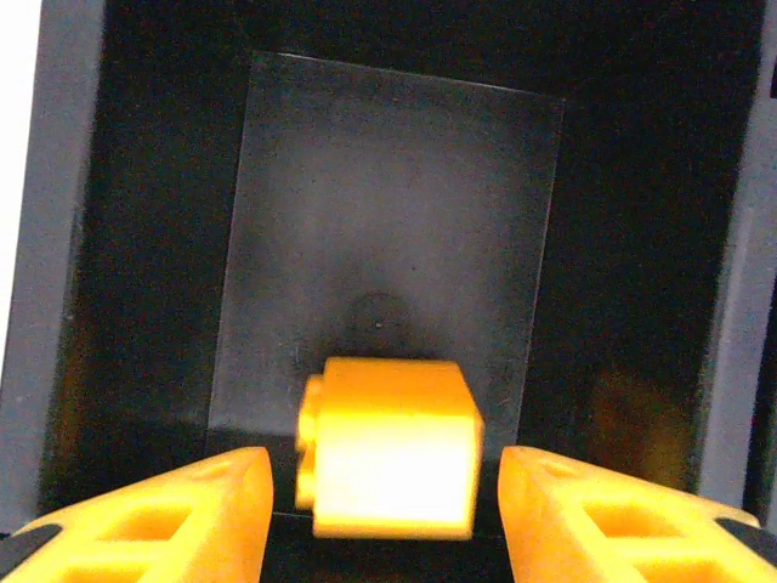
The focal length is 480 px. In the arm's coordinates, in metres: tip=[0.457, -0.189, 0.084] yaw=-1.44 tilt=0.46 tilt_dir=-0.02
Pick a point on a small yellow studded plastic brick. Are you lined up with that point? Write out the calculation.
Small yellow studded plastic brick: pixel (389, 443)
Where the gripper would land: (382, 459)
Offset right in the picture ~ 0.002 m
Offset up in the picture ~ 0.004 m
Picture right, in the arm's axes = (cos(yaw), sin(yaw)) = (cos(-1.44), sin(-1.44)) = (0.130, -0.991)
Picture up, in the arm's axes = (-sin(yaw), cos(yaw)) = (0.991, 0.130)
Move = offset right * picture right + offset up * picture up = 0.002 * (0.130, -0.991) + 0.004 * (0.991, 0.130) = (0.004, -0.001) m
Goal = tip + move = (0.457, -0.189) + (0.004, -0.001) = (0.461, -0.190) m
Distance to move = sqrt(0.004**2 + (-0.001)**2) = 0.004 m
Lined up (within 0.02 m)? 0.004 < 0.02, so yes
